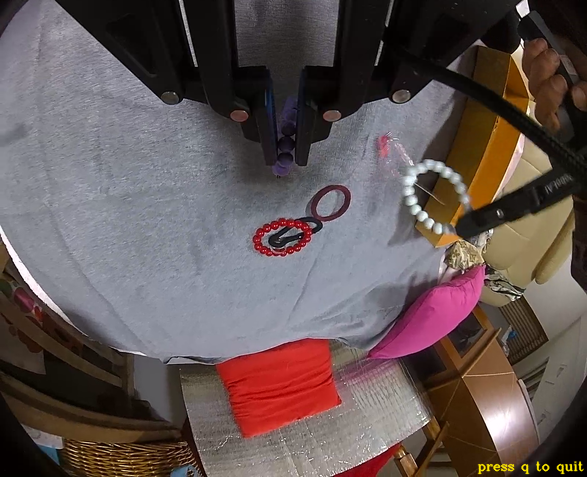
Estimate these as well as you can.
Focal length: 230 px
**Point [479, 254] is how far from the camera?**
approximately 23.7 inches

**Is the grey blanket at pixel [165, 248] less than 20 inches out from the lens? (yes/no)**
yes

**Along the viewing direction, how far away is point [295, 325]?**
approximately 19.3 inches

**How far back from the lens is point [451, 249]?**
approximately 25.2 inches

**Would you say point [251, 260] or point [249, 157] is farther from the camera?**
point [251, 260]

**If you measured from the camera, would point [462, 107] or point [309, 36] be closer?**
point [309, 36]

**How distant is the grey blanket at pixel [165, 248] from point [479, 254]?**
approximately 36.4 inches

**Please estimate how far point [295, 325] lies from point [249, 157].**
approximately 16.9 inches

